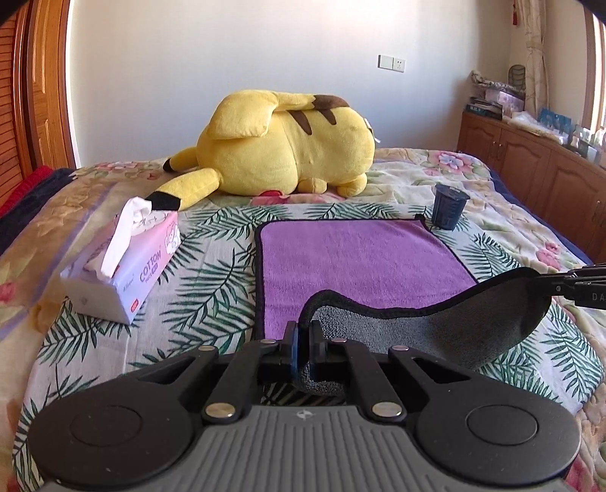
> What's the range from the camera to the surface at x=184, y=293 in centimeters? Just the number.
28.3
> Give a pixel on a purple towel, and its distance along the optical axis in centimeters.
x=360, y=257, 35.4cm
